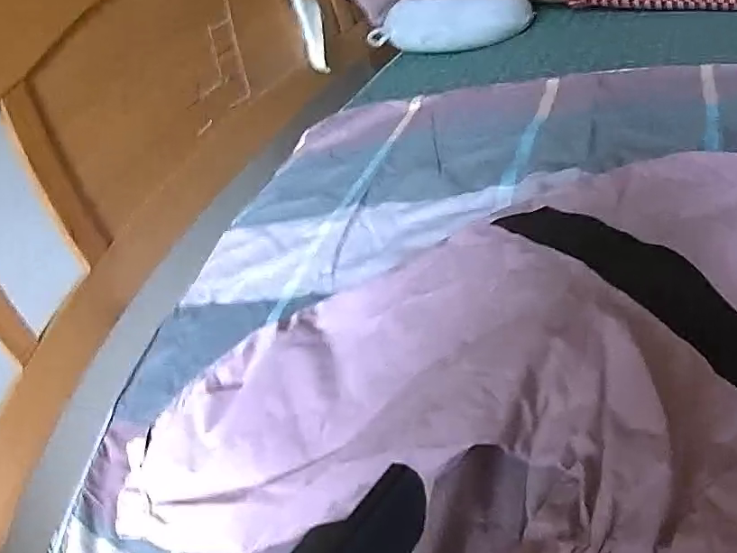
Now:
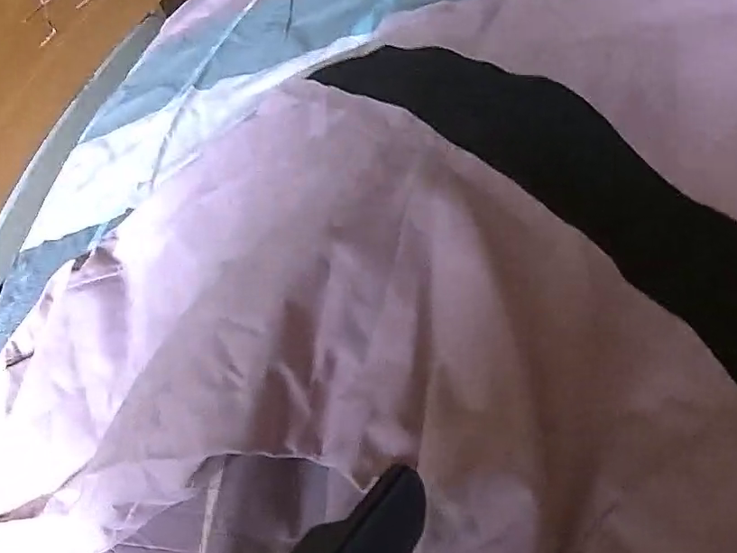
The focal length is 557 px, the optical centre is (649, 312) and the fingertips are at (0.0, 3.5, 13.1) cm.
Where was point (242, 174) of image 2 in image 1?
[451, 285]
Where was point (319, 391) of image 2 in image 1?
[538, 418]
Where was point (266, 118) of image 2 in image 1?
[462, 248]
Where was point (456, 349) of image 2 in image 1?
[622, 399]
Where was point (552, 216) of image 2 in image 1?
[671, 332]
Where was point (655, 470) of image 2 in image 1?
[731, 470]
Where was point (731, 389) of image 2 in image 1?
out of view
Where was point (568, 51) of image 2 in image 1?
[677, 226]
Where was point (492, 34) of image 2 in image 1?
[624, 209]
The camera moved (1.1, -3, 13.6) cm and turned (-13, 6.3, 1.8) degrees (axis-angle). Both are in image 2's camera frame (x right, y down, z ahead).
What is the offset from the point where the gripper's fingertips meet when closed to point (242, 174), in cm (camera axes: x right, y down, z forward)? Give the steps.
In image 1: (451, 285)
Lens distortion: too large to triangulate
Depth by eye ≈ 19.8 cm
Right of the camera ≈ -18.6 cm
Down from the camera ≈ -6.3 cm
Offset = (right, down, depth) - fingertips = (-18.6, -6.3, 19.8) - (0.0, 3.5, 13.1) = (-18.6, -9.8, 6.7) cm
Between the fingers? no
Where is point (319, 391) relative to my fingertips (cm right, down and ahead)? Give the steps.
In image 1: (538, 418)
Lens distortion: too large to triangulate
Depth by eye ≈ 14.3 cm
Right of the camera ≈ -9.8 cm
Down from the camera ≈ 2.3 cm
Offset = (right, down, depth) - fingertips = (-9.8, 2.3, 14.3) - (0.0, 3.5, 13.1) = (-9.8, -1.2, 1.2) cm
Between the fingers? no
